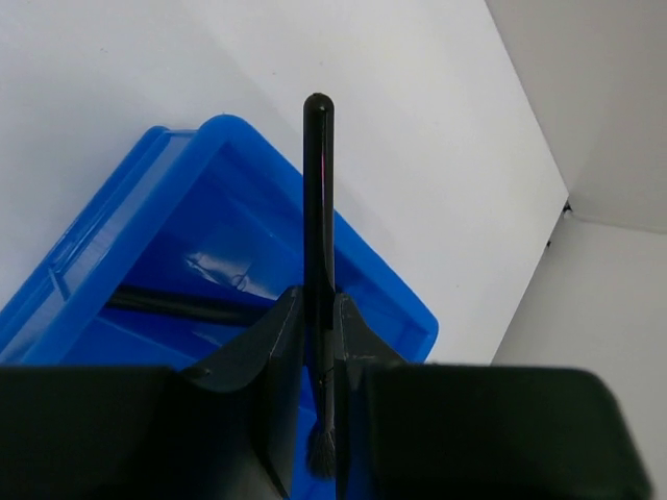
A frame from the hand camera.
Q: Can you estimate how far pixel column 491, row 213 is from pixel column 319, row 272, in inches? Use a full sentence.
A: The estimated distance from pixel column 491, row 213 to pixel column 319, row 272 is 13.7 inches.
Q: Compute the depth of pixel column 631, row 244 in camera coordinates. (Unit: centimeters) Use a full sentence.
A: From the viewpoint of this photo, pixel column 631, row 244 is 55.4 centimeters away.
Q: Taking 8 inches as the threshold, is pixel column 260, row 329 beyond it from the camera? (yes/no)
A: No
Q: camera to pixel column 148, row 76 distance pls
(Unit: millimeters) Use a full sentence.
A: The depth of pixel column 148, row 76 is 199 millimeters.
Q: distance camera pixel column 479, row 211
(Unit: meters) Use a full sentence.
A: Looking through the camera, pixel column 479, row 211 is about 0.420 meters away.
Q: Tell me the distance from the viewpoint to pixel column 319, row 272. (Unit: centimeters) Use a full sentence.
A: The estimated depth of pixel column 319, row 272 from the camera is 13.7 centimeters.
